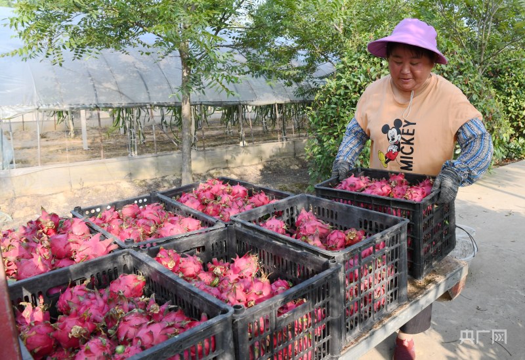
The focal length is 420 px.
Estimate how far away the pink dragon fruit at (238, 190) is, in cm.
283.6
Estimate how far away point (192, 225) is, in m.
2.230
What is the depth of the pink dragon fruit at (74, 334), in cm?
137.5
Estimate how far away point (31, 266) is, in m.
1.732
